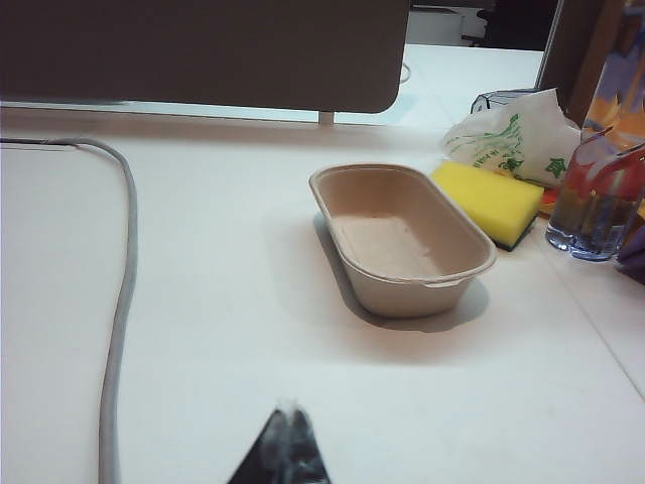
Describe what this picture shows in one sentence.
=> An empty beige container sits on a white table near a yellow sponge, a crumpled white plastic bag with green print and a clear glass, with a grey cable to the left and a dark panel behind.
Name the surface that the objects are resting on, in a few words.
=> A white tabletop
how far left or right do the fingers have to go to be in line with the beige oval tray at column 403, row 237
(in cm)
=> right 7.1
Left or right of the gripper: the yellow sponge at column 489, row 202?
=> right
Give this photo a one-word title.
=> Tabletop
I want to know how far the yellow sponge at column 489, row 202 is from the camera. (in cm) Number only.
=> 40.9
